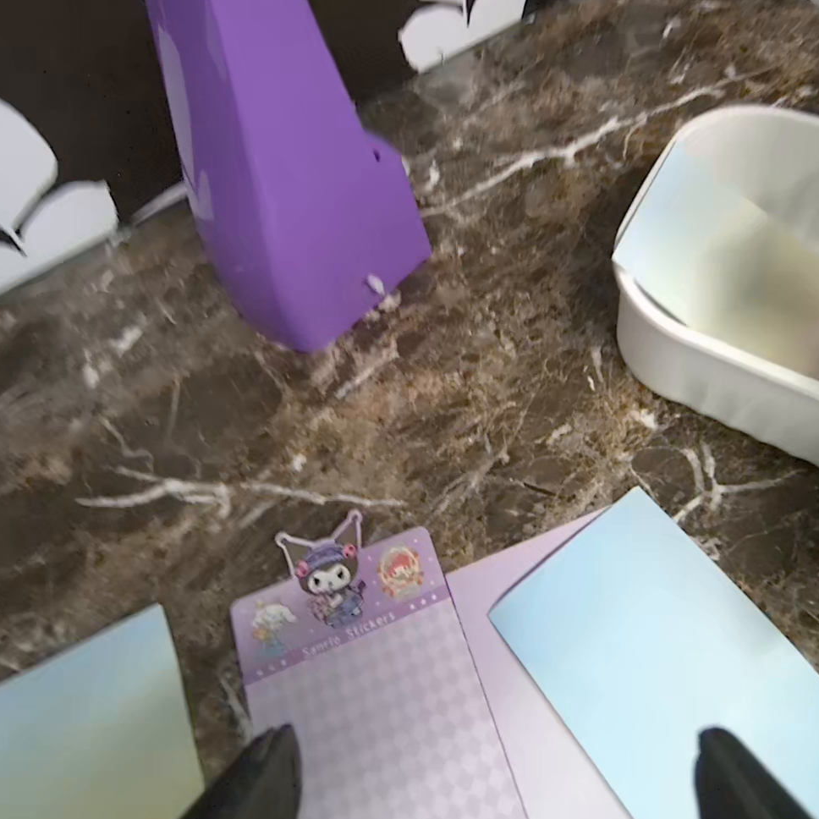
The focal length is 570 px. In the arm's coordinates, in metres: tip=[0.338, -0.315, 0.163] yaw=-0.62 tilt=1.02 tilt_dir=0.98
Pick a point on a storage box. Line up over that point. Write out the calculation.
Storage box: at (678, 350)
Spot straight below the gripper: (499, 782)
Offset right in the image: about 0.088 m
Offset up in the image: about 0.162 m
Image right, in the arm's axes = (cos(yaw), sin(yaw)) = (cos(-0.62), sin(-0.62)) = (0.814, -0.581)
Image up, in the arm's axes = (-sin(yaw), cos(yaw)) = (0.581, 0.814)
Move = offset right * image right + offset up * image up = 0.088 * (0.814, -0.581) + 0.162 * (0.581, 0.814) = (0.166, 0.081) m
New position = tip + move = (0.338, -0.315) + (0.166, 0.081) = (0.504, -0.234) m
Length of the move = sqrt(0.166^2 + 0.081^2) = 0.185 m
Lined up before the move (within 0.02 m)? 0.185 >= 0.02, so no
